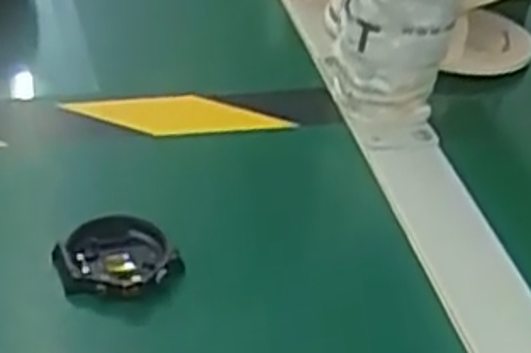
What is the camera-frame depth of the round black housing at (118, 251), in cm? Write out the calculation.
Opposite edges: (51, 257), (182, 257)
Actual size parallel to the image plane ≈ 6.0 cm
Size in the image = 182 - 51 = 131 px
Focal length ≈ 990 px
Depth = focal length × actual size / size in the image = 990 × 6.0 / 131 = 45.3 cm
